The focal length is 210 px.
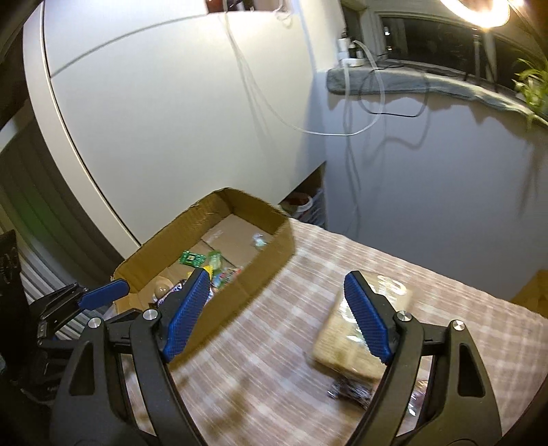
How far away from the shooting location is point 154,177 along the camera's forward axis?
320mm

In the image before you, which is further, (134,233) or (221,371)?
(134,233)

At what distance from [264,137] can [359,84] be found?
0.307 m

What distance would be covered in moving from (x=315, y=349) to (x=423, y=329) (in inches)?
5.30

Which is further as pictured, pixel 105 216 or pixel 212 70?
pixel 212 70

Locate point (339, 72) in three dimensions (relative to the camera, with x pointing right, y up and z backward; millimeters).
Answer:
(180, 403, -472)

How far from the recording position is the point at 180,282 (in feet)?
0.895

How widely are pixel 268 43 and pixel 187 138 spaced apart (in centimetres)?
30.7

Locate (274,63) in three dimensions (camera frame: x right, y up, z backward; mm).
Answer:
(-3, 372, -415)

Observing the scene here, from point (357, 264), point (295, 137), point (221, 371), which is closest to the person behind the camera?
point (221, 371)

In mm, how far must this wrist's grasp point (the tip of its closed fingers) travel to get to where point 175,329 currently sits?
75

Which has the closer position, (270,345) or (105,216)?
(270,345)

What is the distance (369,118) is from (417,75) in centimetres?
20.3

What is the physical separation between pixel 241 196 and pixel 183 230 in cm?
11.8

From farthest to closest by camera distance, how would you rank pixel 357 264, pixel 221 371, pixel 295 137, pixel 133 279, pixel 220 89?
1. pixel 295 137
2. pixel 220 89
3. pixel 133 279
4. pixel 357 264
5. pixel 221 371

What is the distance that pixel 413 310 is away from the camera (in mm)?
190

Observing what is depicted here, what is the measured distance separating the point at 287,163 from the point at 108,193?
451mm

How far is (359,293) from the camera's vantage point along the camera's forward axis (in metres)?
0.091

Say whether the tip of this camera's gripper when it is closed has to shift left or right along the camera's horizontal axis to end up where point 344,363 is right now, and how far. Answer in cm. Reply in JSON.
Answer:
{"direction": "right", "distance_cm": 6.1}

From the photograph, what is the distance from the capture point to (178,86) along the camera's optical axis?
0.945 ft

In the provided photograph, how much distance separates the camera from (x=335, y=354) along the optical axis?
157mm

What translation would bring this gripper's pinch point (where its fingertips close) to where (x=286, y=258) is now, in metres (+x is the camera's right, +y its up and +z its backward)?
(0.014, -0.021, -0.157)

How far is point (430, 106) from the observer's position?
0.367m

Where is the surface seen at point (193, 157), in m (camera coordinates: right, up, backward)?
(-0.155, 0.112, -0.367)

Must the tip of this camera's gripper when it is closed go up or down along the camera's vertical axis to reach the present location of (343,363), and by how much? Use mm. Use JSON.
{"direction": "down", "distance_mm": 95}

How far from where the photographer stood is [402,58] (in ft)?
2.545

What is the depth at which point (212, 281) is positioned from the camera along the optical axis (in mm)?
270
